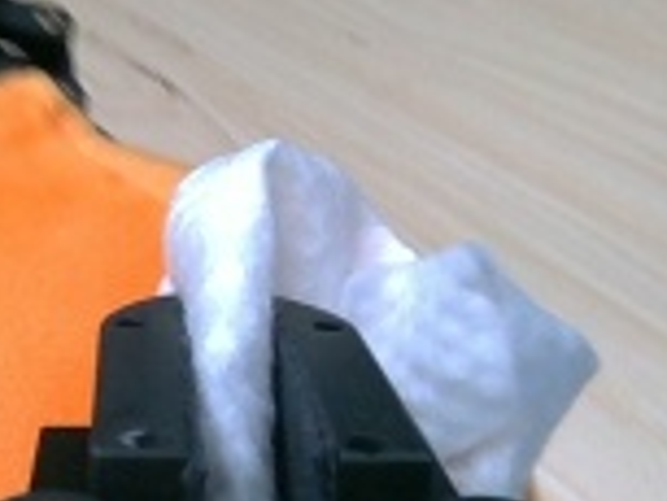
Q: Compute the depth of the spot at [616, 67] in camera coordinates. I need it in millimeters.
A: The spot at [616, 67] sits about 406mm away.
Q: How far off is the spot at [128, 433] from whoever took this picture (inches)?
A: Somewhere near 2.9in.
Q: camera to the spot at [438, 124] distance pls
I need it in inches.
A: Roughly 15.3in from the viewpoint.
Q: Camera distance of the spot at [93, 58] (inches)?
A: Somewhere near 18.1in.
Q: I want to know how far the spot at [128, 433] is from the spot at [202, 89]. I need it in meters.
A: Just about 0.365m.
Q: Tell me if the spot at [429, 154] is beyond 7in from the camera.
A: Yes.
